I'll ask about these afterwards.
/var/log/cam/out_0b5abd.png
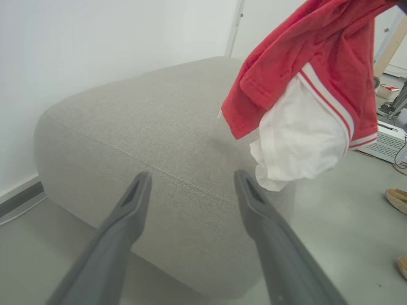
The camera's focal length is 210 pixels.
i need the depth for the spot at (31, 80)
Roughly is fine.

18 inches

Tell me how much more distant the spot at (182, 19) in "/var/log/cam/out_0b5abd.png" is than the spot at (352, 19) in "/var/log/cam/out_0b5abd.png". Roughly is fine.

27 inches

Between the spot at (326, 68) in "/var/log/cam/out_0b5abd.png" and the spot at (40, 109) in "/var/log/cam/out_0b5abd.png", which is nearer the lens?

the spot at (326, 68) in "/var/log/cam/out_0b5abd.png"

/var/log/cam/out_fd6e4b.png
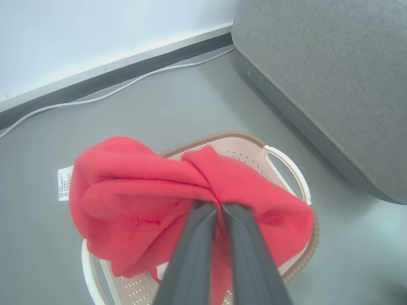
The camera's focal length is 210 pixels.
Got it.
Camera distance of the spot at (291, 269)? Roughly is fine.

10 inches

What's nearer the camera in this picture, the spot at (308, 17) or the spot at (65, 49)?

the spot at (308, 17)

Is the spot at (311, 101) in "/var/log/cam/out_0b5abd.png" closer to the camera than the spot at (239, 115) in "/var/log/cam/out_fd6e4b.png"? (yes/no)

yes

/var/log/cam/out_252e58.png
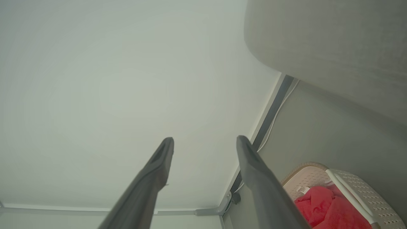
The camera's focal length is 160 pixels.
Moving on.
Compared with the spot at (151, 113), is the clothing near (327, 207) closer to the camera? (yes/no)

yes

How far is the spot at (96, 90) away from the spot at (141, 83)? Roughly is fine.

6 inches

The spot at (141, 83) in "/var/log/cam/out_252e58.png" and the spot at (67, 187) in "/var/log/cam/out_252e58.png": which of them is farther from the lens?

the spot at (67, 187) in "/var/log/cam/out_252e58.png"

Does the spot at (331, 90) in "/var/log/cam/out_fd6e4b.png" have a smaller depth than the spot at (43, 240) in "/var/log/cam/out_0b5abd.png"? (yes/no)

yes

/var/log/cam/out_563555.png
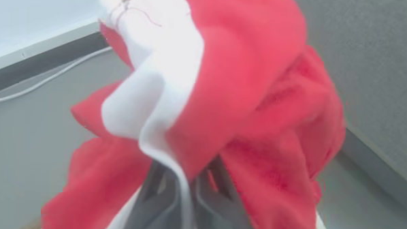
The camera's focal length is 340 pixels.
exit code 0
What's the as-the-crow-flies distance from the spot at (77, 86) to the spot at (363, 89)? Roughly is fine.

17 inches

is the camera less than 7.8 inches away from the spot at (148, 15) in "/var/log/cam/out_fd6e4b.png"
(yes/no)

no

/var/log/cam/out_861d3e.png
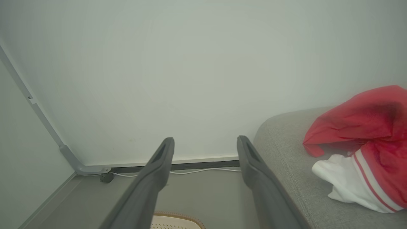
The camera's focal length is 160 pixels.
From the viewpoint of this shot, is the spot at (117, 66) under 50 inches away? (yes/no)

yes

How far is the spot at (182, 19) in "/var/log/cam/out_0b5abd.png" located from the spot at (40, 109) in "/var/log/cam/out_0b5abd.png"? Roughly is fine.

27 inches

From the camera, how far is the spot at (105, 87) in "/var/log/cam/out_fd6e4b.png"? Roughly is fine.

22 inches

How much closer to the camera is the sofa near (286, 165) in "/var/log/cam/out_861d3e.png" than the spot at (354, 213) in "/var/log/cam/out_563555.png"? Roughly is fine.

7 inches

